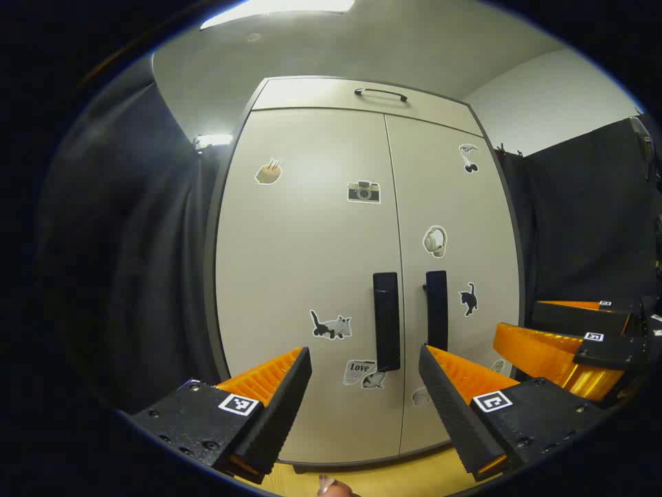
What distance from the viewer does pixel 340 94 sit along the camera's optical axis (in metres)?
0.346

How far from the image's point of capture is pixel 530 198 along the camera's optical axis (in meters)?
0.803

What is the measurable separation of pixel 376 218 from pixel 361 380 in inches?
10.24

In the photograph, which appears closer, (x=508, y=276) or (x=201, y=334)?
(x=508, y=276)

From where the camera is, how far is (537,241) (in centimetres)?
77.8

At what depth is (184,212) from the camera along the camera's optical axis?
78.3cm

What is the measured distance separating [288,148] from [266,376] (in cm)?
33.2

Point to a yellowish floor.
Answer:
(391, 480)

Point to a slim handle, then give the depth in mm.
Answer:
(380,92), 355 mm

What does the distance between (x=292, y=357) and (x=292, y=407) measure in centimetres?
4.5

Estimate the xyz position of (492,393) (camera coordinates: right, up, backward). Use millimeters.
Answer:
(68, -75, -57)

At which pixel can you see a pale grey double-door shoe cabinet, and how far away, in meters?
(307, 227), 0.288 meters

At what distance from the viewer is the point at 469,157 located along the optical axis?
1.090 feet

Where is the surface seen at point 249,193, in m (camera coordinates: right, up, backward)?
(-0.119, 0.088, -0.292)

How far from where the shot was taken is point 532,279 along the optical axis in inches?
29.59

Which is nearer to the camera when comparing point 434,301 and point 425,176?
point 434,301

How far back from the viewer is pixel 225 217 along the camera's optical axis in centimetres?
28.2

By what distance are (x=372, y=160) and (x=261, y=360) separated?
14.40 inches

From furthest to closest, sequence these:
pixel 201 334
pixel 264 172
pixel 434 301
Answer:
pixel 201 334 → pixel 264 172 → pixel 434 301

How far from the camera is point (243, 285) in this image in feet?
0.879
